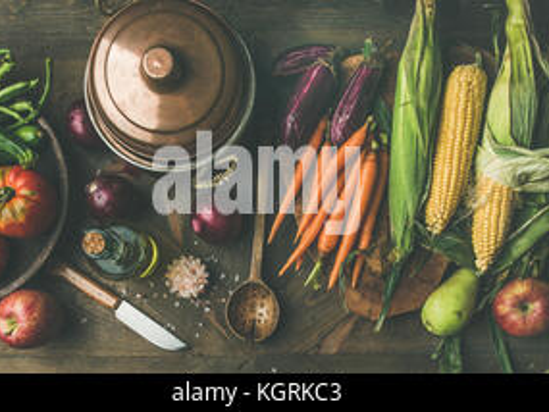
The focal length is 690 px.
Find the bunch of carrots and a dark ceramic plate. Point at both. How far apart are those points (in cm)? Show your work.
Bunch of carrots: at (336, 206), depth ≈ 81.1 cm
Dark ceramic plate: at (18, 249), depth ≈ 84.1 cm
Offset in the image plane ≈ 38.8 cm
Depth offset = 84.1 - 81.1 = 3.0 cm
Total distance = √(offset in the image plane² + depth offset²) = √(38.8² + 3.0²) = 38.9 cm
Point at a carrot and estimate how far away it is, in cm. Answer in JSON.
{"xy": [355, 212], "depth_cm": 80.8}
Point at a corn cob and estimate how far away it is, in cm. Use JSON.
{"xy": [455, 143], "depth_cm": 77.4}
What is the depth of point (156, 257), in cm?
83.5
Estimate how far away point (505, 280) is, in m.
0.806
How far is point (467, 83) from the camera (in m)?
0.769
